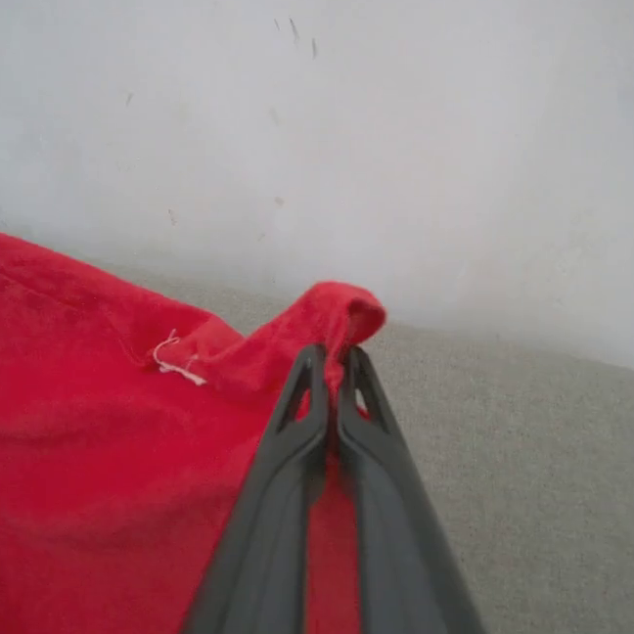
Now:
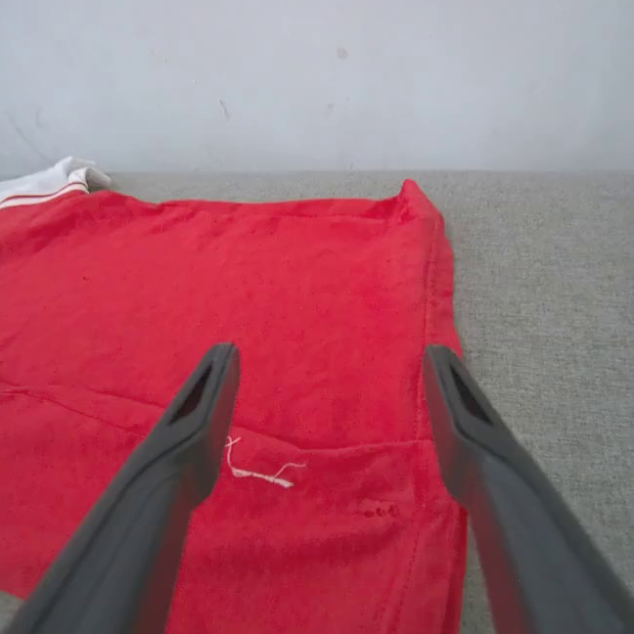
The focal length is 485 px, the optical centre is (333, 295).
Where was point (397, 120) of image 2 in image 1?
[316, 257]
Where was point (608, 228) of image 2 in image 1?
[447, 394]
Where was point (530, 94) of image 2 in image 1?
[420, 261]
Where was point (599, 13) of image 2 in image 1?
[473, 219]
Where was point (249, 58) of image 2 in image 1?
[202, 185]
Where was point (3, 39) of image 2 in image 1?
out of view
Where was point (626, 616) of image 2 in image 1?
on the gripper
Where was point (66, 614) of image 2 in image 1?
on the gripper
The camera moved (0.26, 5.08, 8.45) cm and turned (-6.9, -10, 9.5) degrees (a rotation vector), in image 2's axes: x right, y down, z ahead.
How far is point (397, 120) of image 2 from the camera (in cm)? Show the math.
Same point in image 1: (316, 257)
Lens distortion: small
With the camera's turn undone = (316, 257) rotated by (6.9, 10, -9.5) degrees = (390, 193)
Shift in y = 193 - 120 = 73 px
Pixels from centre = 193 - 295 = -102 px
Depth = (focal length * move down - pixels from centre * move ahead) / shift = (485 * 5.08 - (-102) * 8.45) / 73 = (2463.8 - (-861.9)) / 73 = 3325.7 / 73 = 45.6 cm
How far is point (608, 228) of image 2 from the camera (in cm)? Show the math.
Same point in image 1: (447, 394)
Lens distortion: small
With the camera's turn undone = (447, 394) rotated by (6.9, 10, -9.5) degrees = (549, 310)
Shift in y = 310 - 228 = 82 px
Pixels from centre = 310 - 295 = 15 px
Depth = (focal length * move down - pixels from centre * move ahead) / shift = (485 * 5.08 - 15 * 8.45) / 82 = (2463.8 - 126.75) / 82 = 2337.05 / 82 = 28.5 cm
